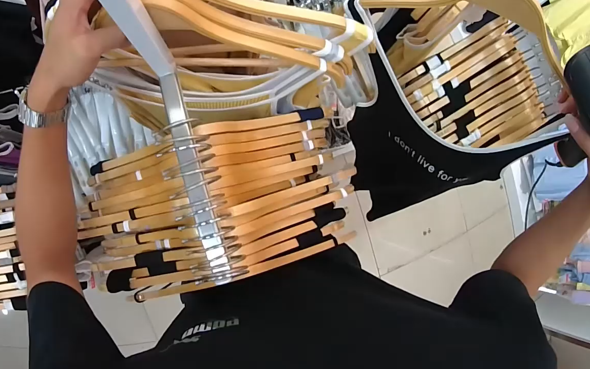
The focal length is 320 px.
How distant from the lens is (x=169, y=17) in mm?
229

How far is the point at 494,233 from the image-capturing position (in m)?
1.514

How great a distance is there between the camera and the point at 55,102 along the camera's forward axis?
22.2 centimetres

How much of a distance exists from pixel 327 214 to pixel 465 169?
235 mm

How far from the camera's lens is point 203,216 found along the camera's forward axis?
276 millimetres

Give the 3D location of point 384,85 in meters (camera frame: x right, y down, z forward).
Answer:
(0.133, -0.140, 0.431)

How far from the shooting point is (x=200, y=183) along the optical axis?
0.276 metres

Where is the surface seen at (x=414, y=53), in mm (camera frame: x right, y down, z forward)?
(235, -237, 532)

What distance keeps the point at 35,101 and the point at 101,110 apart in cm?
44.9

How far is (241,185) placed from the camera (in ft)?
1.251

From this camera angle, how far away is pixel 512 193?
1.504 meters

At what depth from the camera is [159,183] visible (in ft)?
1.225

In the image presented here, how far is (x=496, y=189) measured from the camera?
1.547 m

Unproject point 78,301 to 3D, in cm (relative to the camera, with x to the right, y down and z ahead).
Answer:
(-23.2, 14.1, 27.4)
